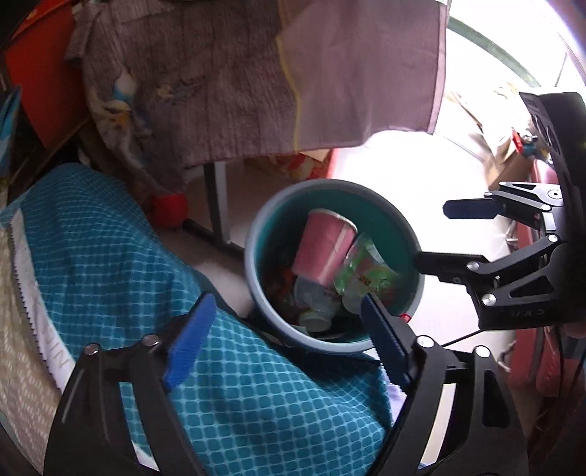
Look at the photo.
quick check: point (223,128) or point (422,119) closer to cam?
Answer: point (223,128)
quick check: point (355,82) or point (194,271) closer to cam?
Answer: point (194,271)
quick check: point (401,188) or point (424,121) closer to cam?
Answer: point (424,121)
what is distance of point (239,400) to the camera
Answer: 140 mm
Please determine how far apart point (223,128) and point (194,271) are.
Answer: 234 mm
